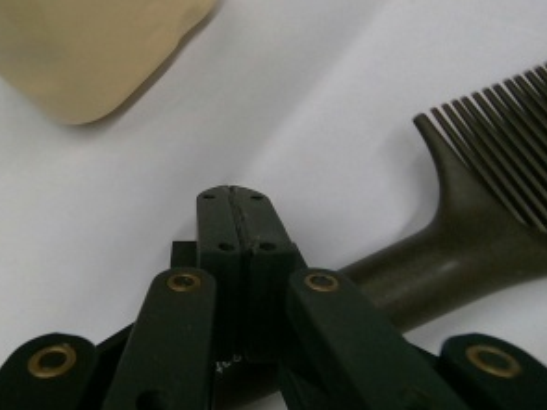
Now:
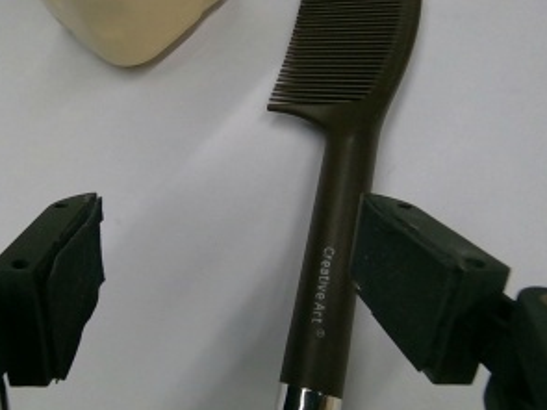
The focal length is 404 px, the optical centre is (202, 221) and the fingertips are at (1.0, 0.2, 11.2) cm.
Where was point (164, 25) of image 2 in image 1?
[124, 65]
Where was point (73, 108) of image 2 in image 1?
[10, 184]
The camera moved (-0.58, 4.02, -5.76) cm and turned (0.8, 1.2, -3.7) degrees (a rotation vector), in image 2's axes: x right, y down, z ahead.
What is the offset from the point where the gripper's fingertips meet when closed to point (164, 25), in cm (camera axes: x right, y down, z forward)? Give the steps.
Same point in image 1: (124, 65)
Lens distortion: small
With the camera's turn undone = (124, 65) rotated by (-0.8, -1.2, 3.7) degrees = (126, 66)
Disparity in y = 66 - 25 = 41 px
Pixels from centre = 66 - 221 = -155 px
Depth = (focal length × move down - pixels from centre × move ahead) / disparity = (404 × 4.02 - (-155) × (-5.76)) / 41 = (1624.08 - 892.8) / 41 = 731.28 / 41 = 17.8 cm
Right of the camera = (x - centre x) × depth / focal length = (164 - 202) × 17.8 / 404 = -1.7 cm
Down from the camera = (y - centre y) × depth / focal length = (25 - 221) × 17.8 / 404 = -8.6 cm
Offset = (right, down, depth) - fingertips = (-1.7, -8.6, 17.8) - (1.0, 0.2, 11.2) = (-2.7, -8.8, 6.6) cm
Between the fingers? no
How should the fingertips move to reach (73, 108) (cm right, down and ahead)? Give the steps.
Same point in image 1: (10, 184)
Lens distortion: small
With the camera's turn undone = (10, 184) rotated by (-0.8, -1.2, 3.7) degrees = (2, 177)
Disparity in x = 2 - 73 = -71 px
Pixels from centre = 2 - 202 = -200 px
Depth = (focal length × move right - pixels from centre × move ahead) / disparity = (404 × (-0.58) - (-200) × (-5.76)) / (-71) = (-234.32 - 1152) / (-71) = -1386.32 / (-71) = 19.5 cm
Right of the camera = (x - centre x) × depth / focal length = (73 - 202) × 19.5 / 404 = -6.2 cm
Down from the camera = (y - centre y) × depth / focal length = (108 - 221) × 19.5 / 404 = -5.5 cm
Offset = (right, down, depth) - fingertips = (-6.2, -5.5, 19.5) - (1.0, 0.2, 11.2) = (-7.2, -5.7, 8.3) cm
Between the fingers? no
